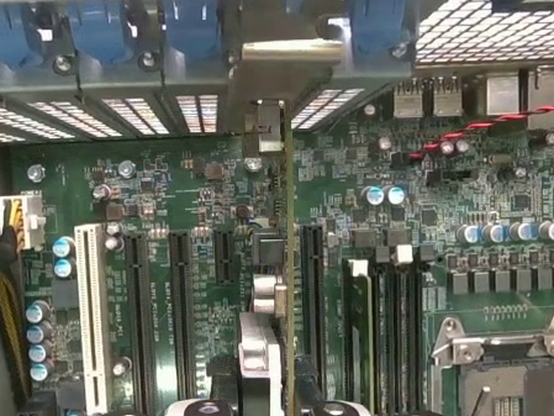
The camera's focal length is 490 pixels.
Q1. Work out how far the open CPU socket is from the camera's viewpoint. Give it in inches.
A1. 9.6 inches

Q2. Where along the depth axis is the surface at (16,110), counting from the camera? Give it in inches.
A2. 5.3 inches

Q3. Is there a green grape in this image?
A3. No

